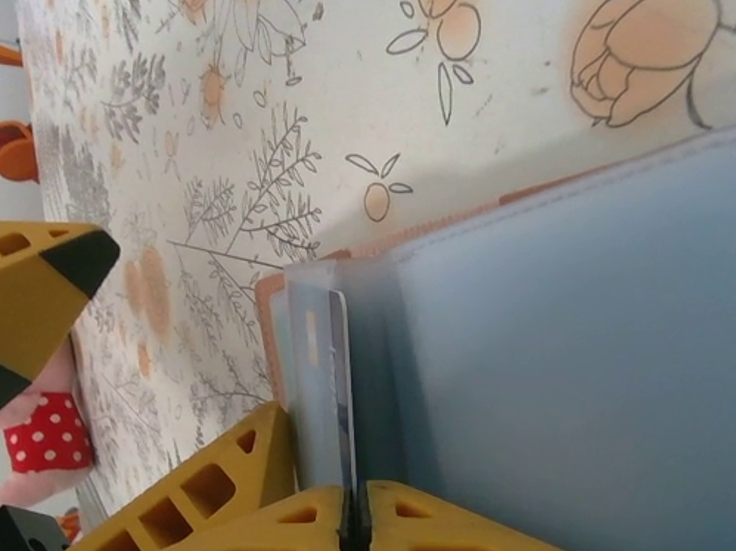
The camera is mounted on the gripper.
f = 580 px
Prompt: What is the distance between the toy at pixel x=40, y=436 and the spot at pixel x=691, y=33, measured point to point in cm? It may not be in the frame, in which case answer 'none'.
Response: Approximately 54.6 cm

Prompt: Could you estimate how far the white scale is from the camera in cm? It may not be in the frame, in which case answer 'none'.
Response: none

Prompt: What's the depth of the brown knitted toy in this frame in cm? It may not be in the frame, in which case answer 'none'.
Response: none

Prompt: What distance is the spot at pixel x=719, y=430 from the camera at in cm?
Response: Approximately 6.4 cm

